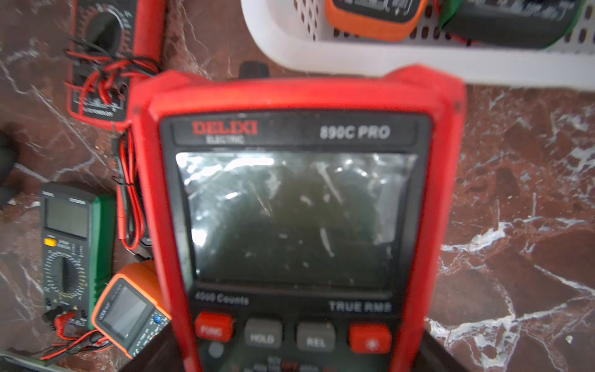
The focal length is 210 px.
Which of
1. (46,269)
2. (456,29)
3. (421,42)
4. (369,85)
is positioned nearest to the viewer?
(369,85)

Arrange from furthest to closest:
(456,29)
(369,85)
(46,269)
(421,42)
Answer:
(46,269) → (421,42) → (456,29) → (369,85)

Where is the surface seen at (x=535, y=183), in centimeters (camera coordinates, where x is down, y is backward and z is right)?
(-0.3, -18.6, 21.9)

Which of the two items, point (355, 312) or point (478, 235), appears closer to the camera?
point (355, 312)

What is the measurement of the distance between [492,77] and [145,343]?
0.349 m

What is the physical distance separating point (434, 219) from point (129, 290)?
285 millimetres

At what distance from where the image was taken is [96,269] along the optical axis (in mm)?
256

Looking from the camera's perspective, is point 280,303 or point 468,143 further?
point 468,143

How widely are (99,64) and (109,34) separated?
1.15 inches

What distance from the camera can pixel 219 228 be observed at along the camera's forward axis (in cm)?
5.6

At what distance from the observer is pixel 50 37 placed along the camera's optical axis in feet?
0.841

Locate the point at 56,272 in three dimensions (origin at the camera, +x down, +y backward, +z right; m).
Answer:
(0.100, -0.261, -0.292)

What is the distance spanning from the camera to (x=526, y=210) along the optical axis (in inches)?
7.48

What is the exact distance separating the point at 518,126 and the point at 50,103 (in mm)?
518

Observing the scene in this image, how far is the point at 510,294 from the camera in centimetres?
20.0

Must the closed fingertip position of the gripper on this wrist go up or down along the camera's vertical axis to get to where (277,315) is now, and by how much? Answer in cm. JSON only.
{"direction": "up", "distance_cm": 1.6}

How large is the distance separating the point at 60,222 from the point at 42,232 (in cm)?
3.0

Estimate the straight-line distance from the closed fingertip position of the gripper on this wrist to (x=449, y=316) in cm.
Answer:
21.1

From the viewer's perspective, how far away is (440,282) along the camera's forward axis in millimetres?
210

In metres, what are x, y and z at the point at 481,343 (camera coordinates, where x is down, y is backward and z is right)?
(0.146, -0.209, 0.191)

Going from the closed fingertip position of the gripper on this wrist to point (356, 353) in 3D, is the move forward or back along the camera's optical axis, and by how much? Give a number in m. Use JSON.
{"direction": "back", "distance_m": 0.034}

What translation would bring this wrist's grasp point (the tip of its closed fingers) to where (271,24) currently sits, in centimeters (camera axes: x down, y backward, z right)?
(-13.0, -1.4, -1.1)

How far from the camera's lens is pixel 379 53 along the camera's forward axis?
0.104 metres

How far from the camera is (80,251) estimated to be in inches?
9.86

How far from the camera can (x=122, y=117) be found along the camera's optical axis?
0.209 m

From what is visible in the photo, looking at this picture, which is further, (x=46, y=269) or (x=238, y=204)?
(x=46, y=269)

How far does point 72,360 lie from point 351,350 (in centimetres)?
47.0
